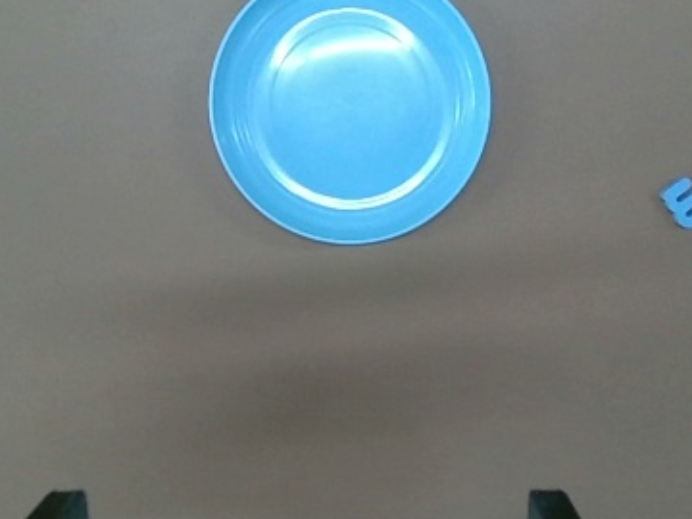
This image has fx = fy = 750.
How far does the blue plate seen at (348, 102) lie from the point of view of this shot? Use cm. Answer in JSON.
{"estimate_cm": 53.5}
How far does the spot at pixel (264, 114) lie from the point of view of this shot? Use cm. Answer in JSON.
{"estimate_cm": 53.3}
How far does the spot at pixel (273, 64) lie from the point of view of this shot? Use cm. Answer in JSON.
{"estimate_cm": 52.6}
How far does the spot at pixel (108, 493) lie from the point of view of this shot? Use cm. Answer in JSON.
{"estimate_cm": 60.3}
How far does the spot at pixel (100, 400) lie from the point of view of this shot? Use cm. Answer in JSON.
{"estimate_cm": 58.7}
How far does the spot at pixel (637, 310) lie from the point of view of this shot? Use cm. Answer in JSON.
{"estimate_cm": 57.9}
